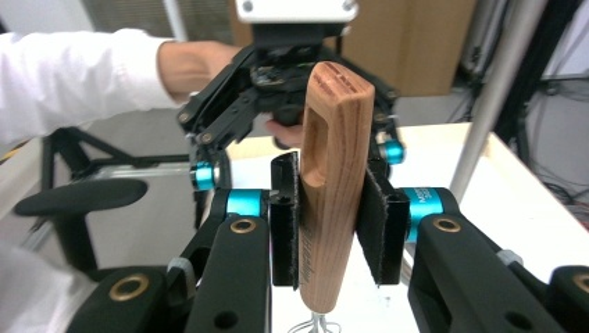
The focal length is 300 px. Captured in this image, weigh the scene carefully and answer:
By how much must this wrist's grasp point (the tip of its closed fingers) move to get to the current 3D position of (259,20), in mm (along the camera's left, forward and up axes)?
(29, 57, 88)

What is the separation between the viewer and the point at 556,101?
1.891m

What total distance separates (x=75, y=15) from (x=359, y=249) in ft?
9.382

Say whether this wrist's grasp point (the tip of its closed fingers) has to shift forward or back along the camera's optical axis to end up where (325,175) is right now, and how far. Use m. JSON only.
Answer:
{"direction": "back", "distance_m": 0.030}

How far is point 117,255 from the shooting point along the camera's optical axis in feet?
3.914

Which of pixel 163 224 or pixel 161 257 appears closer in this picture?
pixel 161 257

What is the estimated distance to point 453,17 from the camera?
1796 millimetres

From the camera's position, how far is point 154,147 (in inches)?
68.66

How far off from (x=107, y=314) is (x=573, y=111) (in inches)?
97.02

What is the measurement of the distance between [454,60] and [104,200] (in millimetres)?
2123

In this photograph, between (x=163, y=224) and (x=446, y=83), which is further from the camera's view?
(x=446, y=83)

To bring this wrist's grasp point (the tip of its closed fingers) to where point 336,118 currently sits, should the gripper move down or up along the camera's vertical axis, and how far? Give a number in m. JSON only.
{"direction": "up", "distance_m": 0.018}

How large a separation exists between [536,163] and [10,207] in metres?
2.552

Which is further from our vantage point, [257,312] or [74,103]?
[74,103]

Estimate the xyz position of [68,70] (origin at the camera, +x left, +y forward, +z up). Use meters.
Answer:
(0.241, 0.320, 0.102)

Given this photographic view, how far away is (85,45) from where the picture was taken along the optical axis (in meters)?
0.317

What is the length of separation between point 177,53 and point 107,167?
5.065ft

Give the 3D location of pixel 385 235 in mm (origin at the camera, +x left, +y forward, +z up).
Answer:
(-23, 78, -18)

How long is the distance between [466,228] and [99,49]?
37.3 cm

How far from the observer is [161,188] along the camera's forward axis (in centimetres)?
146.5

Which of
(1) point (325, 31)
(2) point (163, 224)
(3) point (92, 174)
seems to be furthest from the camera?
(3) point (92, 174)

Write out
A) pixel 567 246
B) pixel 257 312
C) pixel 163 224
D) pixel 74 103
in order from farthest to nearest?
pixel 163 224
pixel 567 246
pixel 74 103
pixel 257 312

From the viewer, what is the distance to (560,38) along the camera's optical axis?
42.87 inches

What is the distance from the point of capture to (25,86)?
0.325 m

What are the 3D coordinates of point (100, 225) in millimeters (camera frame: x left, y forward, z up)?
(851, 1315, -262)

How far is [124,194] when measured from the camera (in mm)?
530

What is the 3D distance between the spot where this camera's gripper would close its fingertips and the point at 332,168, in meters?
0.033
